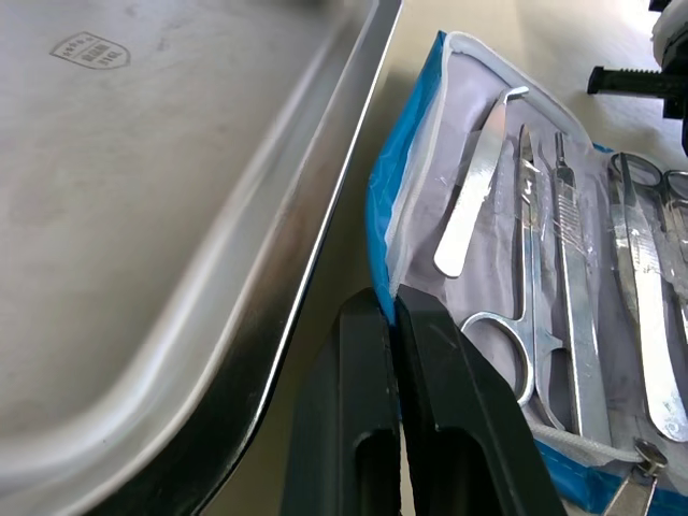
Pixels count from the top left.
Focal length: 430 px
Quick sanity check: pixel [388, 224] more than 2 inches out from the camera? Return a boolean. True
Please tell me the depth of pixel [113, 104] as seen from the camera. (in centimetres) 14.0 centimetres.
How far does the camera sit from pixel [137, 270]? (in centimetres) 10.6 centimetres.
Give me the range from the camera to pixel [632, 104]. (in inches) 9.9 inches.
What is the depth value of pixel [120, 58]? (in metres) 0.154 metres.
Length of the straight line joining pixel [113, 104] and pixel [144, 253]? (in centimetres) 6.4 centimetres.
